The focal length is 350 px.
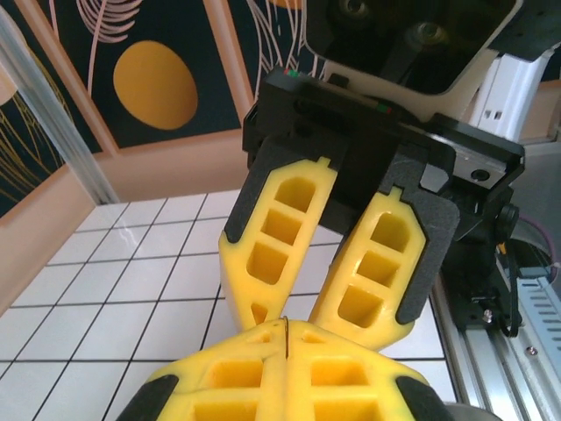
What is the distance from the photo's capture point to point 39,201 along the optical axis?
728mm

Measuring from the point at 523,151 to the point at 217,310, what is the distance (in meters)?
0.455

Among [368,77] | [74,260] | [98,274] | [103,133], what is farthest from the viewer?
[103,133]

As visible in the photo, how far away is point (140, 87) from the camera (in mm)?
714

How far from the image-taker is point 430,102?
0.395 ft

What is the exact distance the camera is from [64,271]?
2.170 ft

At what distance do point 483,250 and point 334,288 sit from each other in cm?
38.1

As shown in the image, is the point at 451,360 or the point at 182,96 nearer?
the point at 451,360

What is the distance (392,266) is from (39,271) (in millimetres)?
778

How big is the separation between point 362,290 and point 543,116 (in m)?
0.736

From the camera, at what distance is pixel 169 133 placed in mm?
773

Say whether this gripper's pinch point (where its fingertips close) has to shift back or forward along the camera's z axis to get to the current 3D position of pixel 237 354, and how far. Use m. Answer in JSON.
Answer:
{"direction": "back", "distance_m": 0.022}

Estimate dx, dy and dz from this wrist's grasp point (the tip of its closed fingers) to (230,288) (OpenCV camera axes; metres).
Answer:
(-0.016, -0.012, 0.009)

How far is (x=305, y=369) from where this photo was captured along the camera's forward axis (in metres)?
0.067

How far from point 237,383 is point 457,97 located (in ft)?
0.356

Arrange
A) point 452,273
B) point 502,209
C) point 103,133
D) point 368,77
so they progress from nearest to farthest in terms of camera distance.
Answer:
point 368,77 → point 502,209 → point 452,273 → point 103,133

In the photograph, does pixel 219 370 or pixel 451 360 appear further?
pixel 451 360

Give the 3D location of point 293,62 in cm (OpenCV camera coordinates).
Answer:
(2.7, -28.1, 64.9)

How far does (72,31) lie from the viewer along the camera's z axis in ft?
2.160

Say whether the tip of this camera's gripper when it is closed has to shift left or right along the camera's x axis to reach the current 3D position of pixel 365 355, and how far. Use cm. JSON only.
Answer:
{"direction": "right", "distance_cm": 1.7}

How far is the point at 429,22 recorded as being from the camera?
8.0cm

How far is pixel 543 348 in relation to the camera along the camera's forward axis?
36.7 cm

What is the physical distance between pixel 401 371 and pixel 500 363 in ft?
1.302

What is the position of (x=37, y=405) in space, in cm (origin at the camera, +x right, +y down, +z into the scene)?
(-31.3, 25.0, 44.6)

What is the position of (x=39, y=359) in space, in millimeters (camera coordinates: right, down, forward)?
(-353, 216, 506)

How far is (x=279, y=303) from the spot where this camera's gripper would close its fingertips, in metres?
0.010

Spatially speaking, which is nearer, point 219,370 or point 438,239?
point 219,370
